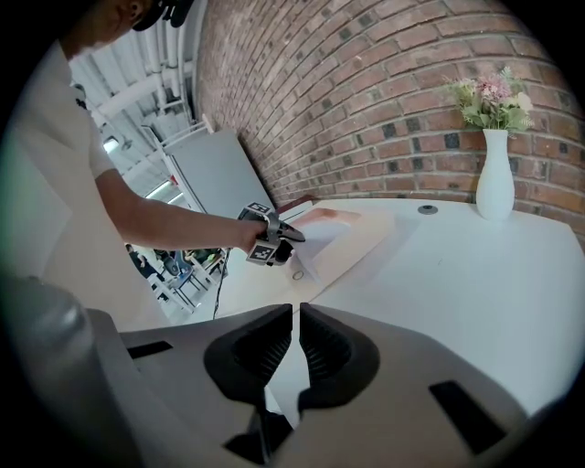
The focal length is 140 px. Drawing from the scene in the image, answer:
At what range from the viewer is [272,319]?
80 mm

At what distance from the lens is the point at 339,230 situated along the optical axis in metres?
0.432

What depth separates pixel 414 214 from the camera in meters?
0.325

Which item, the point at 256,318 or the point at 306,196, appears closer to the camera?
the point at 256,318

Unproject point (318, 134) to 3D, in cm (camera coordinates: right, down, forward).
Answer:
(11.2, -45.0, 54.1)

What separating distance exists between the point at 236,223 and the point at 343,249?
234 millimetres

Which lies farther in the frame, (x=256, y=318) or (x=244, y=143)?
(x=244, y=143)

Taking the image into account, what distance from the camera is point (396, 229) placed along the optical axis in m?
0.315

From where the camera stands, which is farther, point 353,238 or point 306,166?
point 306,166

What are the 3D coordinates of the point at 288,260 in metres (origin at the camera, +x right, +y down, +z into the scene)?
(-0.016, 0.081, 0.429)

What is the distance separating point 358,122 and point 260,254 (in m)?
0.541

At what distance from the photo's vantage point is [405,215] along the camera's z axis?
341 millimetres

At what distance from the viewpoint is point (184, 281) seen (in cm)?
170.6

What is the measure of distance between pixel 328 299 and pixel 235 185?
1105 millimetres

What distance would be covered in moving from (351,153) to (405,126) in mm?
227

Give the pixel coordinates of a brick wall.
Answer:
[384, 82]

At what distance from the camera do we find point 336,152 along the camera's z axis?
53.3 cm

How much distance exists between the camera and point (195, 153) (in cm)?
84.0
